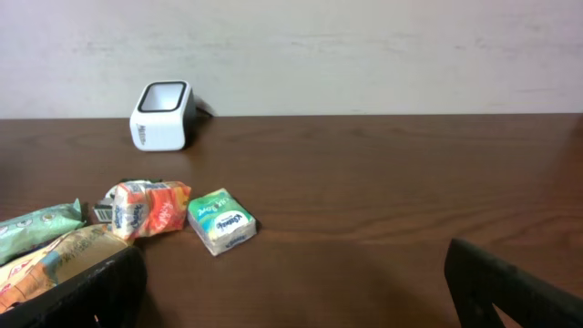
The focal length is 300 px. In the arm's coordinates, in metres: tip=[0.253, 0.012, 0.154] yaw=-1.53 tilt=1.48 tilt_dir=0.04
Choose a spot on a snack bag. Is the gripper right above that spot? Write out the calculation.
Snack bag: pixel (150, 204)
Spot straight below the gripper: below the image
Offset right in the image ≈ -0.150 m
Offset up in the image ≈ 0.180 m
Image right, in the arm's axes = (cos(yaw), sin(yaw)) = (cos(-1.53), sin(-1.53)) = (0.041, -0.999)
Image up, in the arm's axes = (-sin(yaw), cos(yaw)) = (0.999, 0.041)
Move = offset right × image right + offset up × image up = -0.150 × (0.041, -0.999) + 0.180 × (0.999, 0.041) = (0.174, 0.157) m
Goal = tip + move = (0.253, 0.012) + (0.174, 0.157) = (0.427, 0.169) m
Length of the move = √(0.174² + 0.157²) = 0.234 m
Lined up (within 0.02 m)? 0.234 ≥ 0.02, so no
